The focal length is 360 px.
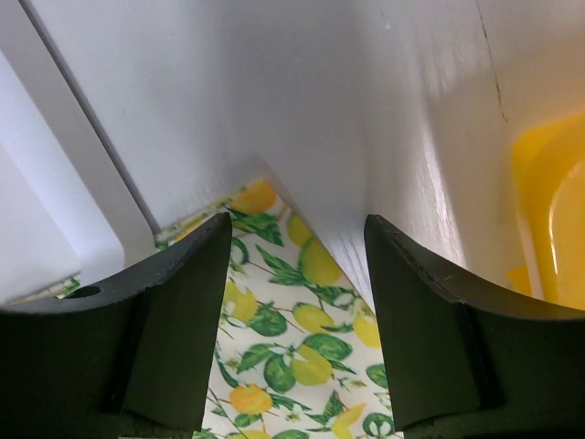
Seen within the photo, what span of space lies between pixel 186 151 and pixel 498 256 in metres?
0.133

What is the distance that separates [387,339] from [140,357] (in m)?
0.075

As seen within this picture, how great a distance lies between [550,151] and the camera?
0.401ft

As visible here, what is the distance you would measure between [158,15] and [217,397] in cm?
18.2

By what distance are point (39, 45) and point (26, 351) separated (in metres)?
0.139

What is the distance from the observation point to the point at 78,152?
0.141m

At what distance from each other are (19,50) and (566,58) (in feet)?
0.623

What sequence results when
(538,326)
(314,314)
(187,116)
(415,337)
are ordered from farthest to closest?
(314,314), (187,116), (415,337), (538,326)

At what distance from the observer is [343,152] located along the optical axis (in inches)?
5.38

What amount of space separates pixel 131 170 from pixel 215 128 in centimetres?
4.4

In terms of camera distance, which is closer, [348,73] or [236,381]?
[348,73]

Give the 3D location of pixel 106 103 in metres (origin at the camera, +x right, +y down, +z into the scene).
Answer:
(-0.078, -0.048, 0.145)

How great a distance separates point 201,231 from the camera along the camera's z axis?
0.124m

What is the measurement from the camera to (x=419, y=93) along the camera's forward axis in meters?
0.125

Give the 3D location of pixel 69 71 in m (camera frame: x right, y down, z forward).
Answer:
(-0.091, -0.060, 0.142)

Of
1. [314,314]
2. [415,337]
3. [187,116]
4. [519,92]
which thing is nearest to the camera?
[415,337]

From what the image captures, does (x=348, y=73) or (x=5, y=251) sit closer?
(x=348, y=73)

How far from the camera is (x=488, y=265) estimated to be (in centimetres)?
14.3

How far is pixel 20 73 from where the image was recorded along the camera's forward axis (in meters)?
0.131

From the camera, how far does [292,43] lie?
126mm

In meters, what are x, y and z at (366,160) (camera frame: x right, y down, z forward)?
(0.026, -0.023, 0.136)

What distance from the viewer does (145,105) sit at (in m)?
0.143

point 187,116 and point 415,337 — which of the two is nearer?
point 415,337
